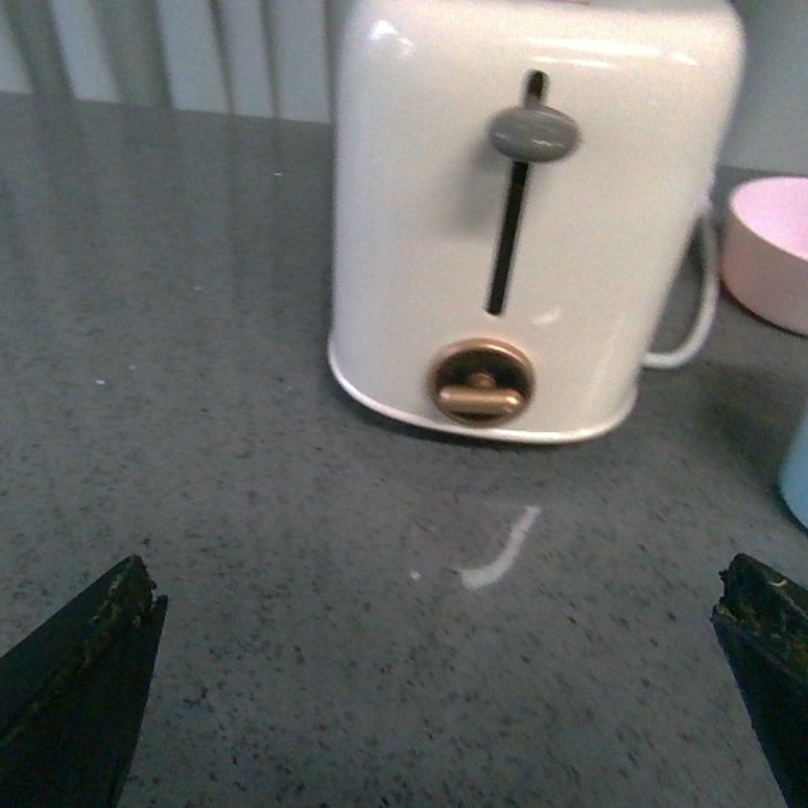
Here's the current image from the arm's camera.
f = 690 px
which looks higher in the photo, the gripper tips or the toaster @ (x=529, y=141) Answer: In the photo, the toaster @ (x=529, y=141) appears higher than the gripper tips.
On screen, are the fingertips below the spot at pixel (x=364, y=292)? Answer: Yes.
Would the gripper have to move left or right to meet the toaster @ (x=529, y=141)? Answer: right
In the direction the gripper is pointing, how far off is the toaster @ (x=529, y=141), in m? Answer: 0.110m from the fingertips.
